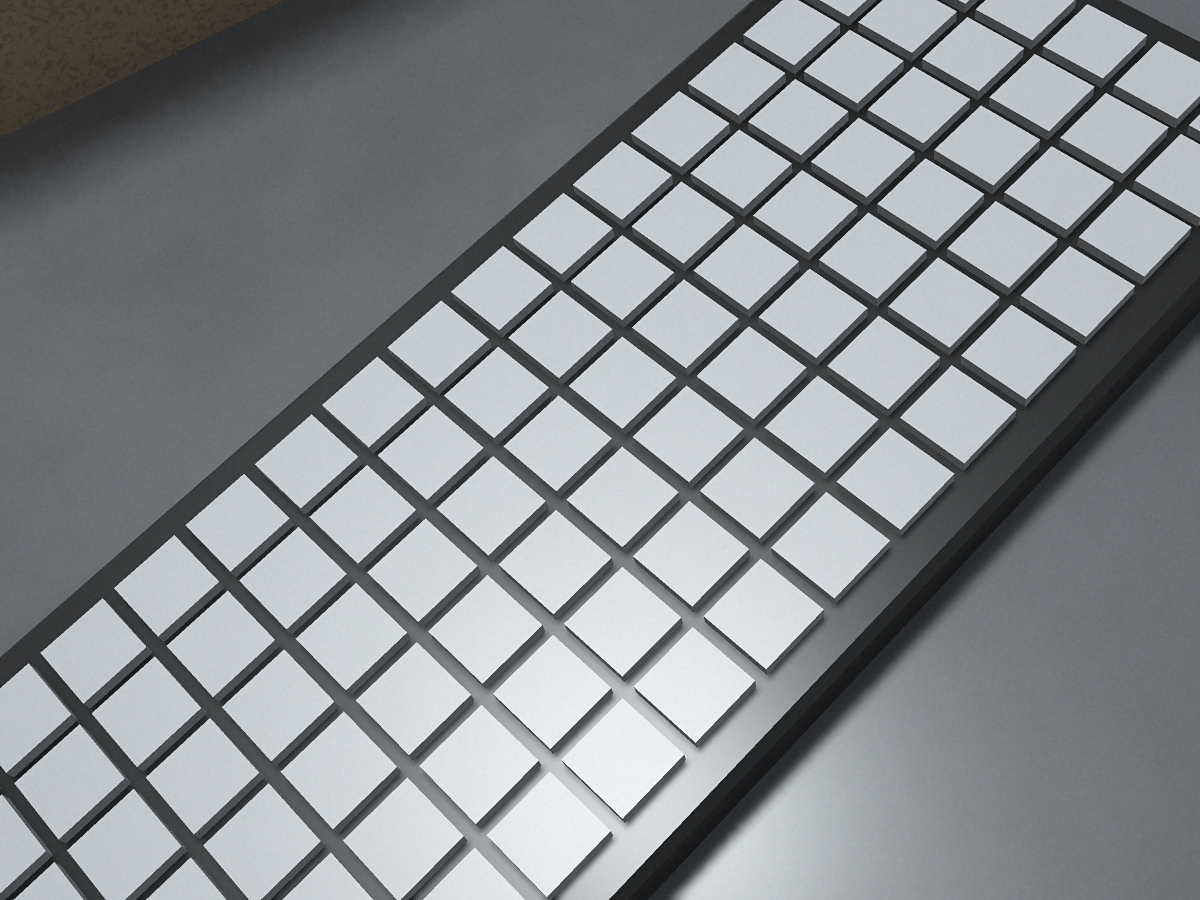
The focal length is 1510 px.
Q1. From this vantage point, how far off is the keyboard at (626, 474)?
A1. 30.4 cm

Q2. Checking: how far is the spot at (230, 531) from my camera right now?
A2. 31.2 cm

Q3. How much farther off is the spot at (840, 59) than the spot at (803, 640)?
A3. 6.4 cm

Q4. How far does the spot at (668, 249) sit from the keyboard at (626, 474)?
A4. 5.6 cm

